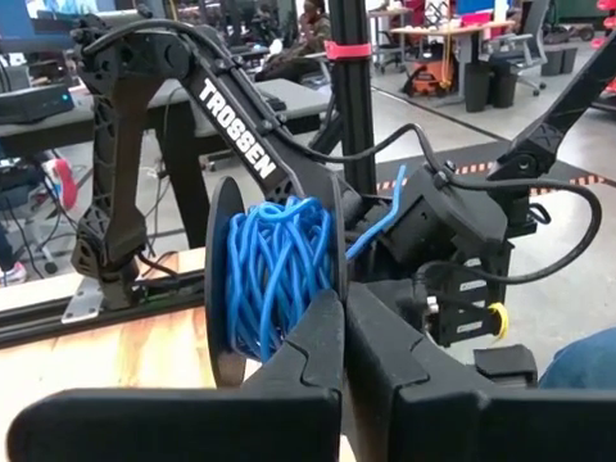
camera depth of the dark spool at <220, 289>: 4.6in
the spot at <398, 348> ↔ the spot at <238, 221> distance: 2.8in
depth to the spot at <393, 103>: 181.6in
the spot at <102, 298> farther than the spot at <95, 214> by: 4.3in
